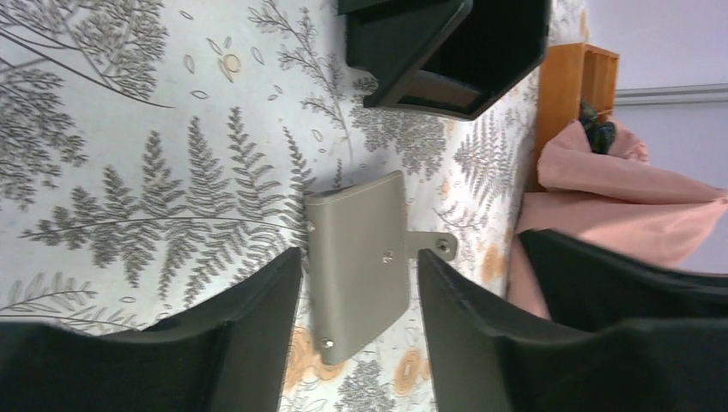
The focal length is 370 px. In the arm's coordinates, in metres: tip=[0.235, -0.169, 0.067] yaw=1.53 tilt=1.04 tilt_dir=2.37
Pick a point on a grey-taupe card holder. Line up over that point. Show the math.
Grey-taupe card holder: pixel (362, 245)
Spot straight below the gripper: (268, 231)
Error right in the image: about 0.053 m
Error up in the image: about -0.014 m
Image right, in the arm's axes = (cos(yaw), sin(yaw)) = (cos(1.53), sin(1.53)) = (0.041, 0.999)
Image up, in the arm's axes = (-sin(yaw), cos(yaw)) = (-0.999, 0.041)
Move = error right * image right + error up * image up = 0.053 * (0.041, 0.999) + (-0.014) * (-0.999, 0.041) = (0.016, 0.052) m
Goal = tip + move = (0.235, -0.169) + (0.016, 0.052) = (0.251, -0.117) m
Distance to move = sqrt(0.016^2 + 0.052^2) = 0.054 m
Lined up before the move (within 0.02 m)? 0.054 >= 0.02, so no
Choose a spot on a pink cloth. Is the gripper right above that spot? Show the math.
Pink cloth: pixel (630, 206)
Spot straight below the gripper: (268, 231)
Error right in the image: about 0.360 m
Error up in the image: about -0.018 m (measured parallel to the ground, though from here the point appears above the landing spot)
Image right, in the arm's axes = (cos(yaw), sin(yaw)) = (cos(1.53), sin(1.53)) = (0.041, 0.999)
Image up, in the arm's axes = (-sin(yaw), cos(yaw)) = (-0.999, 0.041)
Move = error right * image right + error up * image up = 0.360 * (0.041, 0.999) + (-0.018) * (-0.999, 0.041) = (0.033, 0.359) m
Goal = tip + move = (0.235, -0.169) + (0.033, 0.359) = (0.268, 0.190) m
Distance to move = sqrt(0.033^2 + 0.359^2) = 0.361 m
Lined up (within 0.02 m)? 0.361 >= 0.02, so no
